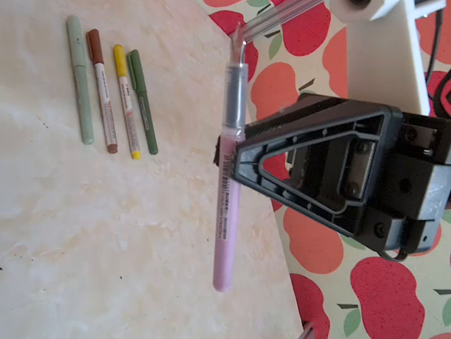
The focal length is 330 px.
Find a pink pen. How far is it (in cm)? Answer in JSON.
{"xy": [235, 85], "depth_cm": 14.8}
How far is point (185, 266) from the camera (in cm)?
43.5
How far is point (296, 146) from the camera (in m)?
0.159
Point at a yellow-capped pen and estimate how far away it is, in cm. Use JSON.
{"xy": [119, 48], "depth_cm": 42.5}
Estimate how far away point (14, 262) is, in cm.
25.0
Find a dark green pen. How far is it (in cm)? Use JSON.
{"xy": [139, 82], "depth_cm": 44.4}
